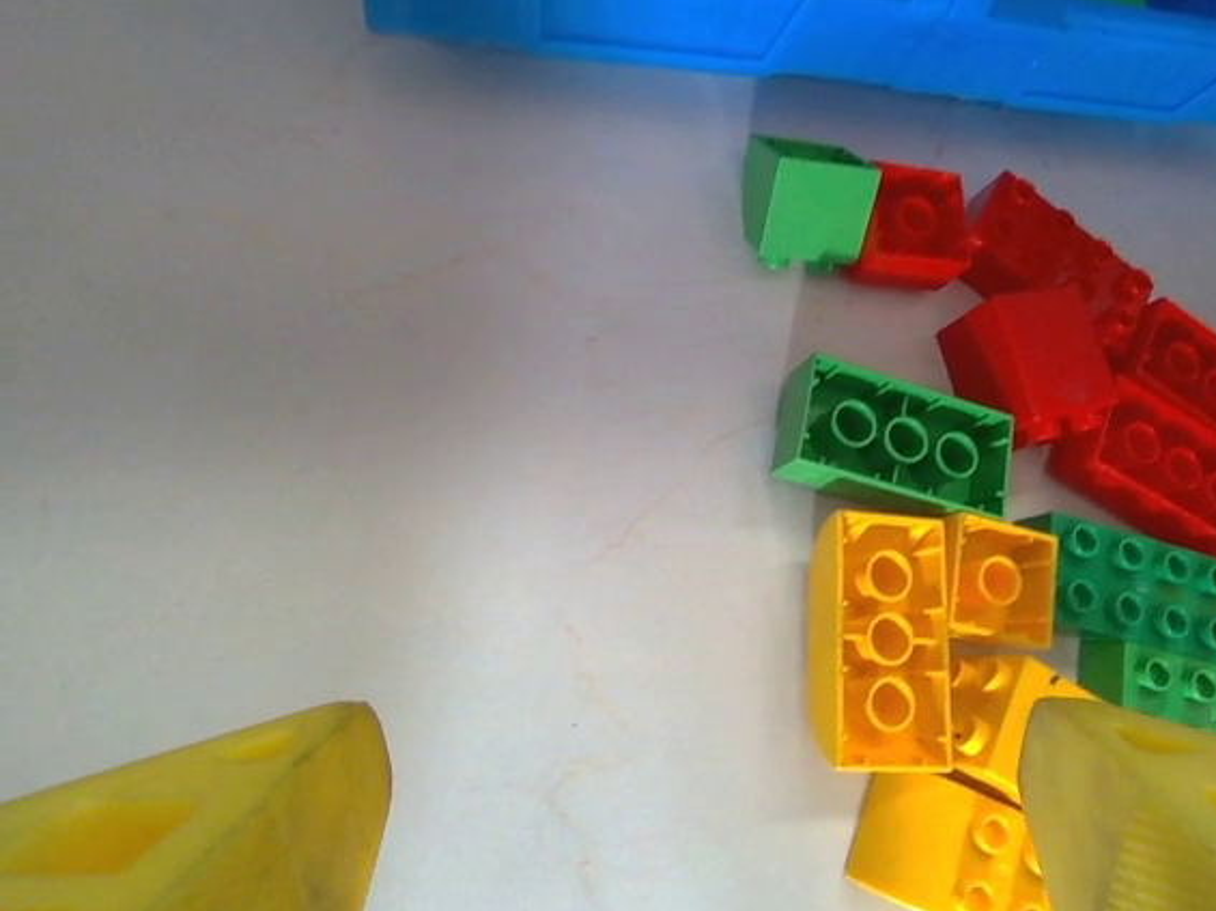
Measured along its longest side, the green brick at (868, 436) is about 6.7 centimetres.
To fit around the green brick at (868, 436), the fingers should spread 3.5 centimetres.
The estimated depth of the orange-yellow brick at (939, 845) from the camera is 21.0 centimetres.
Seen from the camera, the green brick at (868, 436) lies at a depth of 23.0 centimetres.
